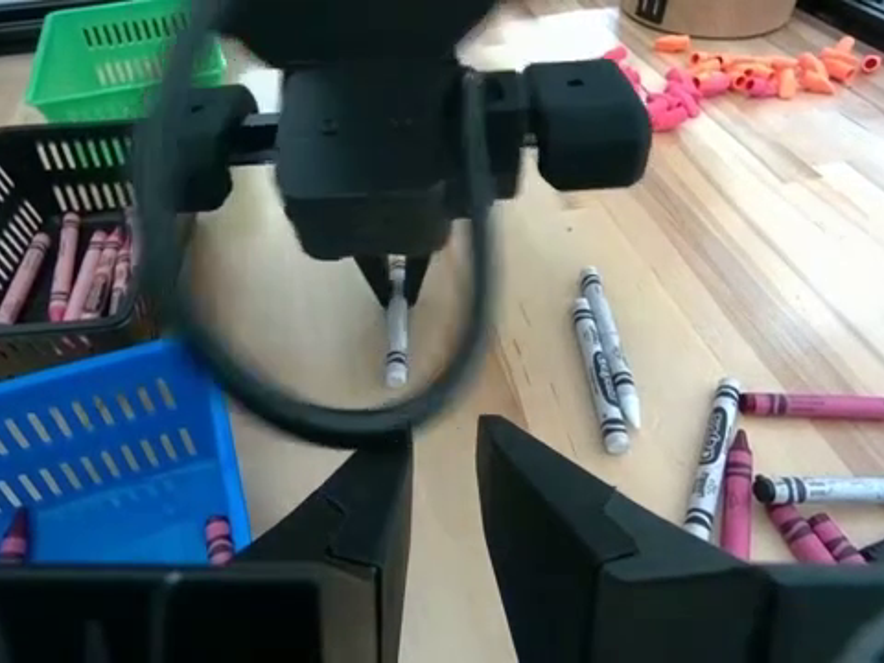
<question>If someone wants to set a spoon beside the white crayon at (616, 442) on the side opposite the gripper, which side, right or left, in the camera's view should they use?</question>
<answer>right</answer>
<question>To approach the white crayon from its side facing toward the gripper, should you come in from the right or left, in the camera's view?</question>
<answer>left</answer>
